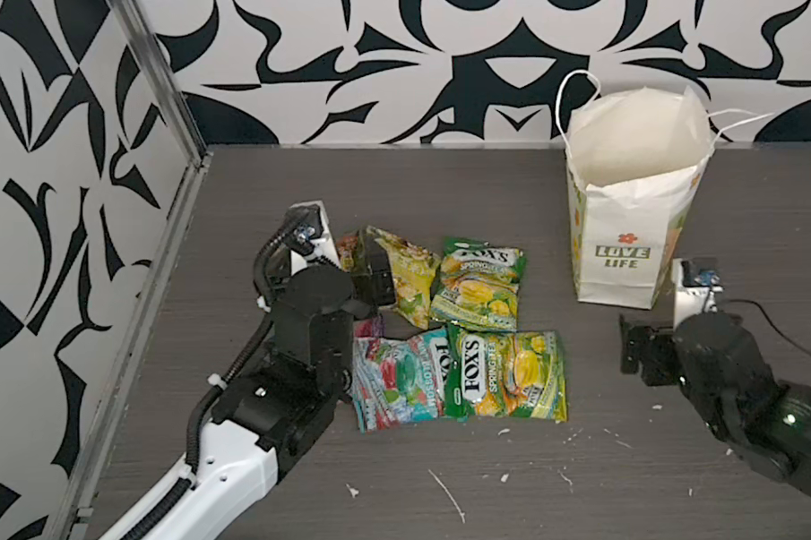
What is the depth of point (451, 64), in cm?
115.0
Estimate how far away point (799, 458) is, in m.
0.562
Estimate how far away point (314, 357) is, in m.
0.591
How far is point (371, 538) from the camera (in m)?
0.822
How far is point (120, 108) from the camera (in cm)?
104.5
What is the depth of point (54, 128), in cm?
89.2
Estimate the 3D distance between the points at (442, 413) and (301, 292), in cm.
37.5
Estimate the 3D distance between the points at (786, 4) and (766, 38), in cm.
6.3
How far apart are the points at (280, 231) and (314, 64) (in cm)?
69.9
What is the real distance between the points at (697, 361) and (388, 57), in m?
0.748
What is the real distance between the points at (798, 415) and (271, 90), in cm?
96.7
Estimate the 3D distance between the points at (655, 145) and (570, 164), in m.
0.222
